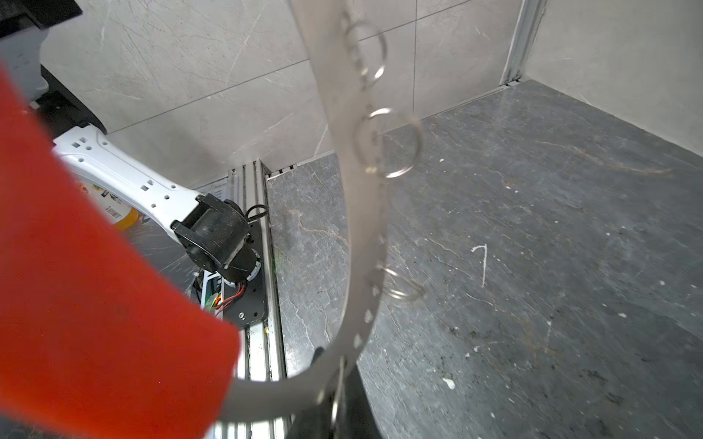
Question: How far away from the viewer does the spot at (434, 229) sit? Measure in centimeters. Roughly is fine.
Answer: ~41 cm

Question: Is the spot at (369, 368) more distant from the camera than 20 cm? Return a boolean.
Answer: true

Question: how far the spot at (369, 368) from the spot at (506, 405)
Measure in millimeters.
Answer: ~149 mm

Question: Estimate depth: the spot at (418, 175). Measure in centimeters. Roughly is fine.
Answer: ~50 cm

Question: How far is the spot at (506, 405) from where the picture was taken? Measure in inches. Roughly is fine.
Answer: ~10 in

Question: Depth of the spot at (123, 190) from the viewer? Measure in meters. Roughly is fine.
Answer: ~0.33 m

